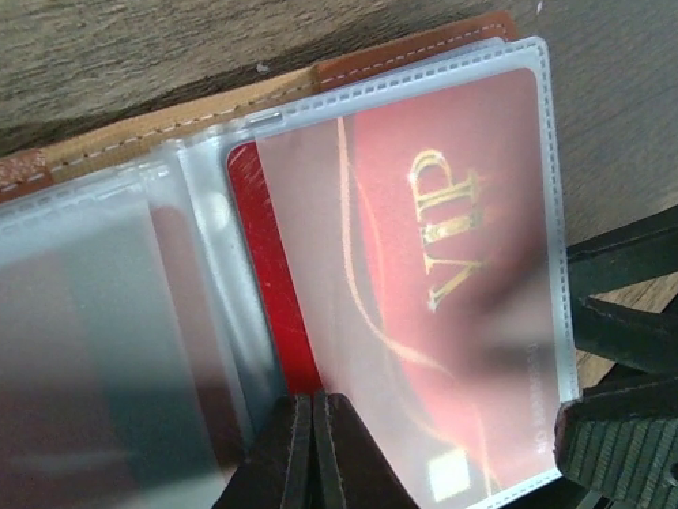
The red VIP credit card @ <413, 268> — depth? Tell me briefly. Roughly 95 mm from the viewpoint.
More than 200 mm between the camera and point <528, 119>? no
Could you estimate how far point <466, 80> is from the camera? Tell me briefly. Point <466, 80> sits about 88 mm away.
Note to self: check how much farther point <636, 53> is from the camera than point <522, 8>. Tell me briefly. Roughly 37 mm farther from the camera.
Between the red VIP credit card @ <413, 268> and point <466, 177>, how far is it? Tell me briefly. Approximately 18 mm.
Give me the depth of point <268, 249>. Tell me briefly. Its depth is about 82 mm.
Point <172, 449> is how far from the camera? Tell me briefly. Its depth is about 81 mm.
